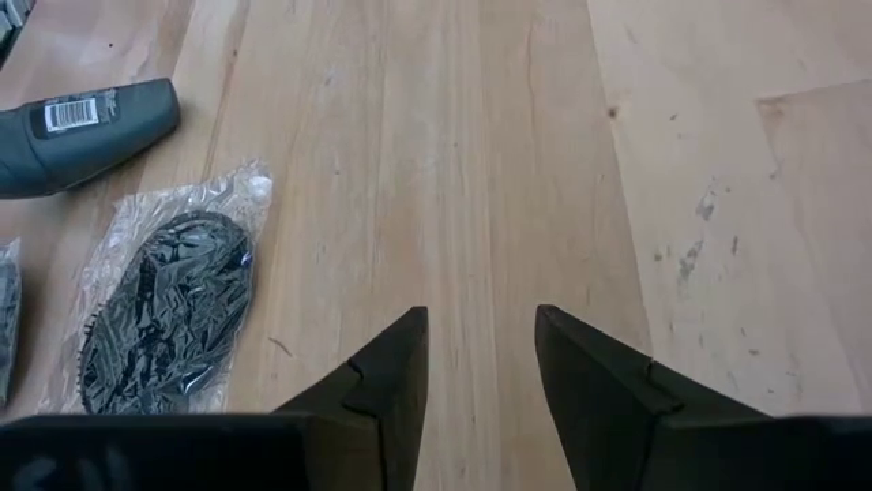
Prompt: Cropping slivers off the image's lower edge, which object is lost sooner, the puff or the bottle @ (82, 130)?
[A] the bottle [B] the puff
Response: [B] the puff

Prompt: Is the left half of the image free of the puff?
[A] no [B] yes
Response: [A] no

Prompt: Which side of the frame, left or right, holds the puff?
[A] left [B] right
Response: [A] left

